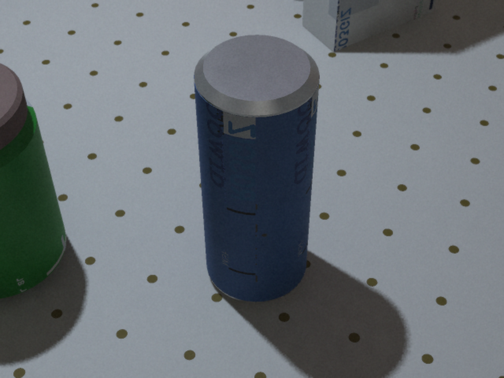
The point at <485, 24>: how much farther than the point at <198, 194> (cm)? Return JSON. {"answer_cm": 11.7}
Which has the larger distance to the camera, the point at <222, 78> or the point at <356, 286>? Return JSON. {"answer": "point at <356, 286>"}
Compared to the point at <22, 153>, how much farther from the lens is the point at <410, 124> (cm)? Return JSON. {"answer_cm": 14.8}
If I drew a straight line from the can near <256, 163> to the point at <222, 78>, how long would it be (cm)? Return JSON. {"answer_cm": 3.9}
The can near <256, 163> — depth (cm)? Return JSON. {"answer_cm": 34.7}
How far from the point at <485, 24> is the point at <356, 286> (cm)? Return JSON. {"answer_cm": 26.2}
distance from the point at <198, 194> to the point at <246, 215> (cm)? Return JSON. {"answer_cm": 11.0}
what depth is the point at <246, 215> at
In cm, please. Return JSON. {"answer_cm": 37.1}
